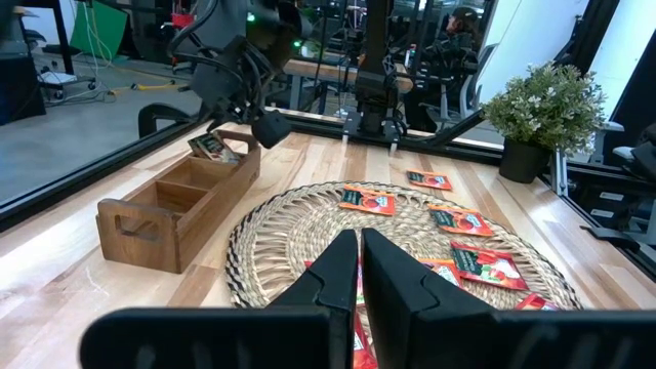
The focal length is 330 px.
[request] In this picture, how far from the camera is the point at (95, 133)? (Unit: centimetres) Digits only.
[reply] 252.9
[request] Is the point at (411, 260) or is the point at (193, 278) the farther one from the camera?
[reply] point at (193, 278)
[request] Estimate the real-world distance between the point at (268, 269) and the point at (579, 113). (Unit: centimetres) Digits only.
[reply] 64.6
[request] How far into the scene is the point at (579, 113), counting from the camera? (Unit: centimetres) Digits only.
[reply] 62.2
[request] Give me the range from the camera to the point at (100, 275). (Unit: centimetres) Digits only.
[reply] 32.4
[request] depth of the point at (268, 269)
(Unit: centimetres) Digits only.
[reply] 34.2
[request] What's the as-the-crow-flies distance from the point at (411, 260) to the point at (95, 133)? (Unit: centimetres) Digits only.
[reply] 307.8
